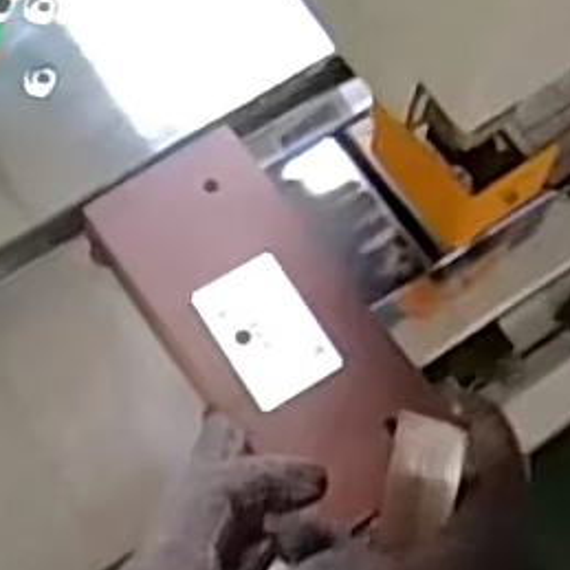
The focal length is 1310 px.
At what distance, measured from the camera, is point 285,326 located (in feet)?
1.867

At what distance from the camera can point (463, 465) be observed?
0.521m

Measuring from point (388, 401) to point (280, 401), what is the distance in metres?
0.045

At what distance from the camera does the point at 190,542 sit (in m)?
0.473

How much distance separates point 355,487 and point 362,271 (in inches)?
4.25

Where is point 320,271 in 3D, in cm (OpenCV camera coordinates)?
(1.5, -0.6, 58.2)

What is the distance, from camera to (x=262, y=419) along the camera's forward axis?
555 mm

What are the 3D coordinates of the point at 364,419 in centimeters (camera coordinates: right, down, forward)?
(3.3, 5.5, 55.5)

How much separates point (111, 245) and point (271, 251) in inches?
2.81

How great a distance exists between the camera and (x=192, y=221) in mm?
589

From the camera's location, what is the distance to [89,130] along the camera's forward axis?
603 millimetres

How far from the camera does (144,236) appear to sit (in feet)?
1.918

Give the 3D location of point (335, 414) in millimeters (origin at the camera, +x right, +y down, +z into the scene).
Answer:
(21, 54, 555)

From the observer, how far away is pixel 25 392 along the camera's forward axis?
8.102ft

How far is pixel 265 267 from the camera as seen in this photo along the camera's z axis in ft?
1.896
